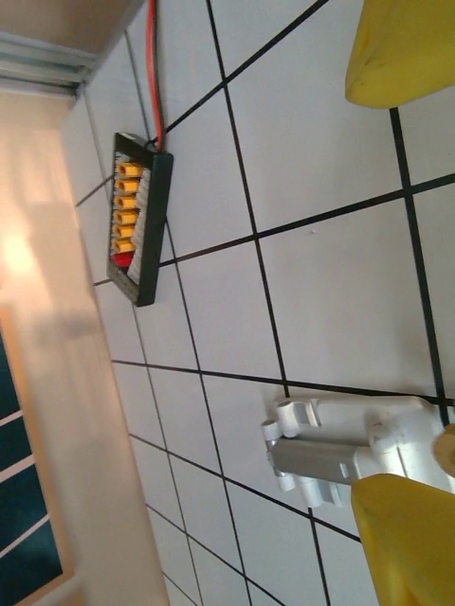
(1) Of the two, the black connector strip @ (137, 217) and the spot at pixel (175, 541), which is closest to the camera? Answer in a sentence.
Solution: When the black connector strip @ (137, 217) and the spot at pixel (175, 541) are compared by distance to the camera, the closer is the black connector strip @ (137, 217).
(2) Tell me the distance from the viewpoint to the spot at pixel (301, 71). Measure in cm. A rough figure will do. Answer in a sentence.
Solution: The distance from the camera to the spot at pixel (301, 71) is 20 cm.
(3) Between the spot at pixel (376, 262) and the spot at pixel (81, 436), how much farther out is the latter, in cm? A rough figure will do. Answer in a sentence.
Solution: Seen from the camera, the spot at pixel (81, 436) lies further off than the spot at pixel (376, 262) by about 27 cm.
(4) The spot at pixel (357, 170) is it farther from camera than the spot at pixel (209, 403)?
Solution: no
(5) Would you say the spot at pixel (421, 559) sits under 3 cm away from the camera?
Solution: no
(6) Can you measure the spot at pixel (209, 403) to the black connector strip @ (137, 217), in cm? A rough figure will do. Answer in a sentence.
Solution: The straight-line distance between the spot at pixel (209, 403) and the black connector strip @ (137, 217) is 18 cm.
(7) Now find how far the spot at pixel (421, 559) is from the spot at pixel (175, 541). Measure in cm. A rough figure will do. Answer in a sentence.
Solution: distance from the spot at pixel (175, 541) to the spot at pixel (421, 559) is roughly 47 cm
